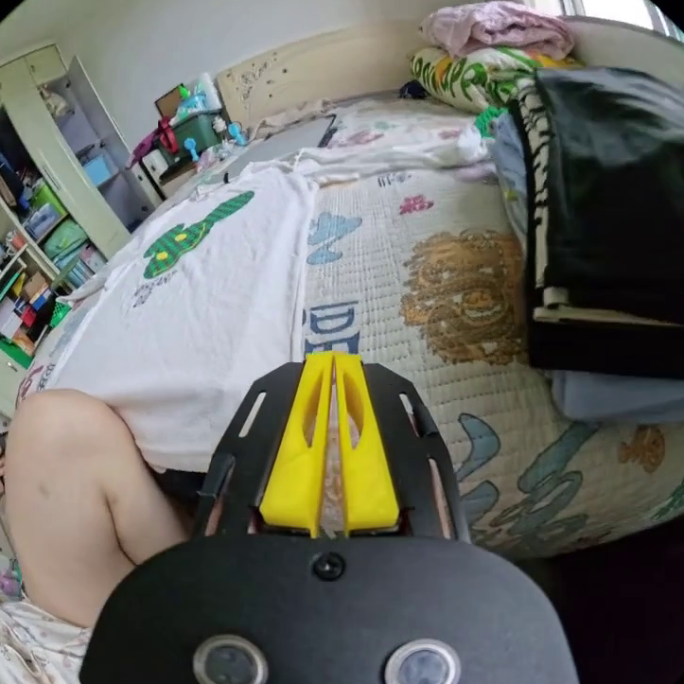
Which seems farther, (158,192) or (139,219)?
(139,219)

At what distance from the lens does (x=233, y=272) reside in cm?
43.4

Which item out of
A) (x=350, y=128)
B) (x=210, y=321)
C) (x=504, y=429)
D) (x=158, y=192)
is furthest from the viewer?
(x=158, y=192)

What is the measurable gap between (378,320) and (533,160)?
0.268 m

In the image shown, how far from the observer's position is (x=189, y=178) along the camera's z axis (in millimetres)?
2244

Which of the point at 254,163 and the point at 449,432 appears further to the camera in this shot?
the point at 254,163

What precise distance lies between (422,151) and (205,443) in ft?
2.547

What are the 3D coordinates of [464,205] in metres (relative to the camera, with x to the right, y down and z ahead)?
(0.219, -0.246, 0.421)

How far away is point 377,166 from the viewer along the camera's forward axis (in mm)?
597

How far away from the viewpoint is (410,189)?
50.3 cm

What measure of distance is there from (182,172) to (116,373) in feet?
9.485

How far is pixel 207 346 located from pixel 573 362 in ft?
1.313

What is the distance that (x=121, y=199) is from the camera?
288.6 cm

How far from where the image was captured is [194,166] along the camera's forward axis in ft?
7.111

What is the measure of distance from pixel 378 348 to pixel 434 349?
0.060 metres

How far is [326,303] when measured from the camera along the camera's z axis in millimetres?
355

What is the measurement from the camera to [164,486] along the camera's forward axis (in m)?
0.301

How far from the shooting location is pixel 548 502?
0.593 feet

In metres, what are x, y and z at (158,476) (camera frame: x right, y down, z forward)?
(-0.267, 0.190, 0.301)

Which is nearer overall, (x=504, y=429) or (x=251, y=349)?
(x=504, y=429)

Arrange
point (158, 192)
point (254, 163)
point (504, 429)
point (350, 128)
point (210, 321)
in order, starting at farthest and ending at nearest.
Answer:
point (158, 192)
point (350, 128)
point (254, 163)
point (210, 321)
point (504, 429)

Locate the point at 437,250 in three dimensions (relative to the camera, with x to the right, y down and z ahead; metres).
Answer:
(0.137, -0.133, 0.362)

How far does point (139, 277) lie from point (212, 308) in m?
0.438
